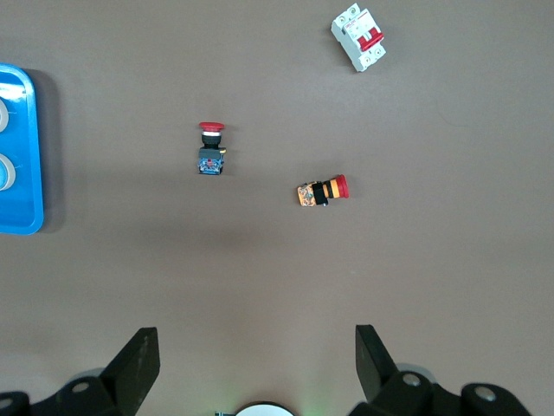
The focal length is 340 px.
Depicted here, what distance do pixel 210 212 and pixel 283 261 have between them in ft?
0.487

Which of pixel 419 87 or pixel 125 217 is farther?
pixel 125 217

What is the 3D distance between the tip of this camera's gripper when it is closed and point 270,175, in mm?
396

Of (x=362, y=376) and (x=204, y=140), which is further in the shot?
(x=204, y=140)

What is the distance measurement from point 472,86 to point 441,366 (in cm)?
49.3

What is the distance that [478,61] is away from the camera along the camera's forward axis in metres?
0.495

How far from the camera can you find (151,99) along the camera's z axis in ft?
1.703

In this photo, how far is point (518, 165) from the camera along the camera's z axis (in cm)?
52.9

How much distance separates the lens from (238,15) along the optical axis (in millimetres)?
488

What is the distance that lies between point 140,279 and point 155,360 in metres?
0.491

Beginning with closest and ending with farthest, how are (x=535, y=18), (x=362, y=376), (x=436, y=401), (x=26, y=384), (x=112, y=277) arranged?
(x=436, y=401), (x=362, y=376), (x=535, y=18), (x=112, y=277), (x=26, y=384)

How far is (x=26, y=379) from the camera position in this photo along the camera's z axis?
0.648 metres

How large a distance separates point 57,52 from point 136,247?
1.072 ft

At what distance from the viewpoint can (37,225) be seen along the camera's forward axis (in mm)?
541

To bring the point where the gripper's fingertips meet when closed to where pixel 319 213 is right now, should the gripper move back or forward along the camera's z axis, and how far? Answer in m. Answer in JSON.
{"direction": "forward", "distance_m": 0.392}

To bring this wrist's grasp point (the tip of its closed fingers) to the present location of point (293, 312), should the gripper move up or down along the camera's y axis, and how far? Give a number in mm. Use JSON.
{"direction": "down", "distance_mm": 125}

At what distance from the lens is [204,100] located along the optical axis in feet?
1.699

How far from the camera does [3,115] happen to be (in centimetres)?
51.8

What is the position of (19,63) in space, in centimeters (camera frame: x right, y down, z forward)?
(-40.0, -22.4, 51.2)

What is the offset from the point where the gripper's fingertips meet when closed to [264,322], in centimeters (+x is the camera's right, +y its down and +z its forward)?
(-1.6, 14.6, 44.2)

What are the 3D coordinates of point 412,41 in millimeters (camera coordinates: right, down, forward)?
(197, -248, 491)

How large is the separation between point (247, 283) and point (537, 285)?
505 millimetres

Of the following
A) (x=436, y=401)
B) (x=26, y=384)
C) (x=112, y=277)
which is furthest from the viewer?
(x=26, y=384)

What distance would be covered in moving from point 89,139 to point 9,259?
271mm

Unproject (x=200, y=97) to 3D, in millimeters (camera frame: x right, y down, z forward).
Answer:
(-122, -173, 517)

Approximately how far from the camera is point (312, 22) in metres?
0.488

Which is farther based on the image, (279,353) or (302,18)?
(279,353)
